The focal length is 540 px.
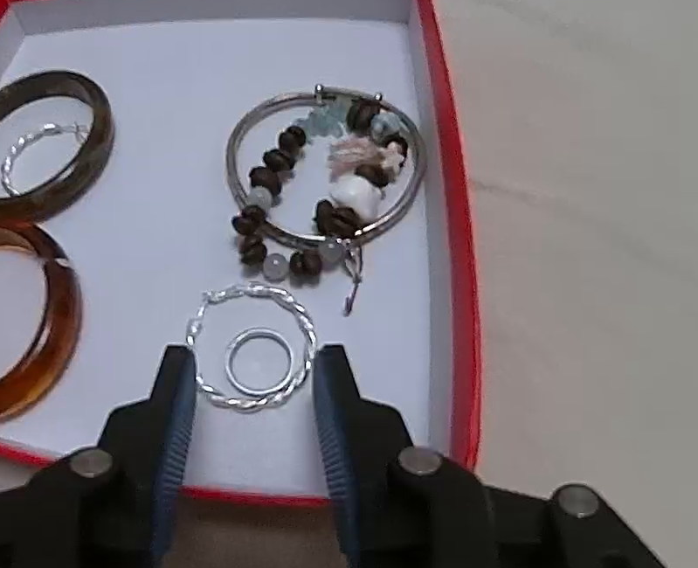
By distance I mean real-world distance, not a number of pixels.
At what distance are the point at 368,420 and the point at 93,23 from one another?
0.757ft

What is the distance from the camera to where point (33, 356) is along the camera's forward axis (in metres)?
0.142

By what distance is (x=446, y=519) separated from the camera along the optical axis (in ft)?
0.233

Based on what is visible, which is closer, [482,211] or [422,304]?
[422,304]

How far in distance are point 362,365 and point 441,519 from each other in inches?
3.43

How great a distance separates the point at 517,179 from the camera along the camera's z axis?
196 millimetres

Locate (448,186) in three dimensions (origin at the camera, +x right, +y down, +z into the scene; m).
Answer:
(0.030, -0.028, 0.154)

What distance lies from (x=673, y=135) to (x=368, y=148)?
0.155 meters

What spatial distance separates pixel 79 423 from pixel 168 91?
0.136 metres

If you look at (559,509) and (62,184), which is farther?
(62,184)

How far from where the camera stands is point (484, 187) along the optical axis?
192mm

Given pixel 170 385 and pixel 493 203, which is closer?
pixel 170 385

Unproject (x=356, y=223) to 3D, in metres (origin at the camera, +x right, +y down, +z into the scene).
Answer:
(0.003, -0.019, 0.170)

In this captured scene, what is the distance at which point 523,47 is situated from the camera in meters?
0.234

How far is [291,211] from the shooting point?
0.583 feet

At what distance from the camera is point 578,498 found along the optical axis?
74 millimetres

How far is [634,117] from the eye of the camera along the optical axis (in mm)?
218

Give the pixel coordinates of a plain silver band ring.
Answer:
(257,362)
